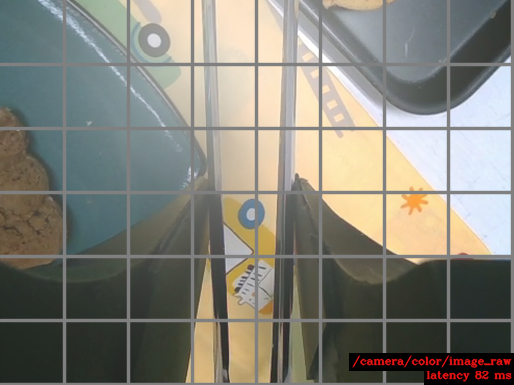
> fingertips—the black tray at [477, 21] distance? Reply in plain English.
The distance separating the black tray at [477, 21] from the fingertips is 18.8 cm.
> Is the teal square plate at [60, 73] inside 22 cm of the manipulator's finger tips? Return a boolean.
true
